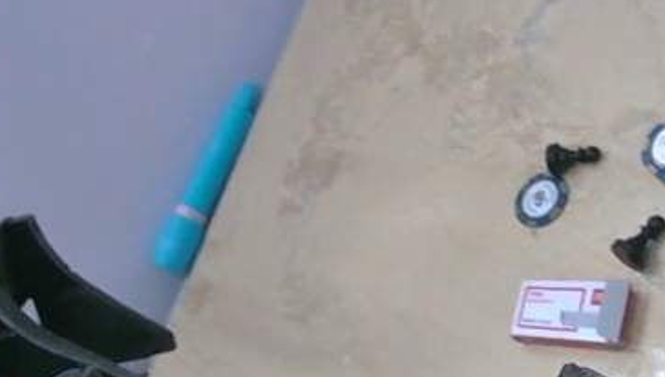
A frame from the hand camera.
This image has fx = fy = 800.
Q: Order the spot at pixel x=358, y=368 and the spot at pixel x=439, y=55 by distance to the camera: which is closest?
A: the spot at pixel x=358, y=368
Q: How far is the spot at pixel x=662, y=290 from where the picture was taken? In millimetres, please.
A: approximately 443 millimeters
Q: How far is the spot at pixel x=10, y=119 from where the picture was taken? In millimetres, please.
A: approximately 786 millimeters
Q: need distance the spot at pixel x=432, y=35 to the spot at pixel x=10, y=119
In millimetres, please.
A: approximately 414 millimeters
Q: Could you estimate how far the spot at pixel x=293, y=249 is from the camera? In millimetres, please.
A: approximately 725 millimeters
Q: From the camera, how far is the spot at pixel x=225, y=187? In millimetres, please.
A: approximately 869 millimeters
